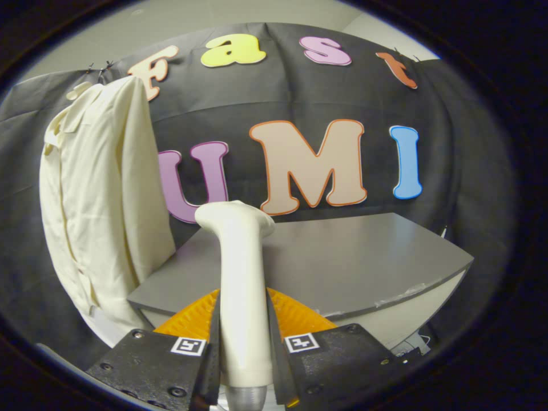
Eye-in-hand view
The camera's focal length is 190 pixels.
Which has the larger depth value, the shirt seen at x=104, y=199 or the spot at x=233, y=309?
I'd go with the shirt seen at x=104, y=199.
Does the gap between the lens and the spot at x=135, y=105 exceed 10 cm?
yep
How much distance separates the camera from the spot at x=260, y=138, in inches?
The depth is 20.7 in.
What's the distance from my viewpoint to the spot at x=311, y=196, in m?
The spot at x=311, y=196 sits about 0.587 m away.
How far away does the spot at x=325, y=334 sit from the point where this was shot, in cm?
Estimated at 6.2 cm.
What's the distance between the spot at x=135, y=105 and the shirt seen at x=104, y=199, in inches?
That's roughly 6.9 in.
